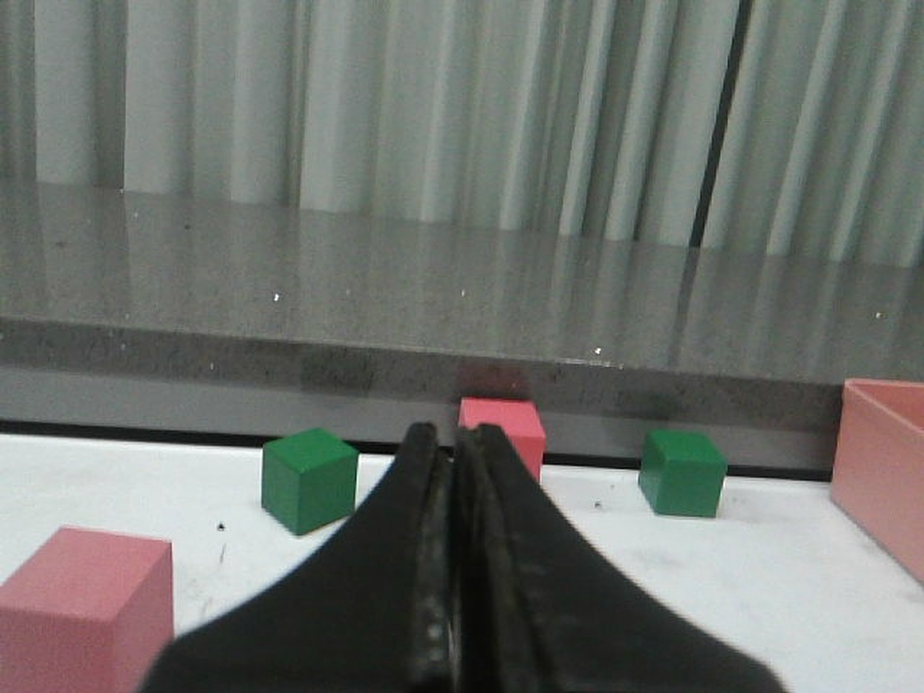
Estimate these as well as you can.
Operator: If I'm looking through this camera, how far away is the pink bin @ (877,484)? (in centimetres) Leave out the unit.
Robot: 54.4
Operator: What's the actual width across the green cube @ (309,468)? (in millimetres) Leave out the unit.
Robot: 64
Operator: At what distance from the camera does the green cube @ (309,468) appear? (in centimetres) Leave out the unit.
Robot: 47.0
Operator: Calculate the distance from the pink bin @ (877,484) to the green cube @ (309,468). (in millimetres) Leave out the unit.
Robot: 424
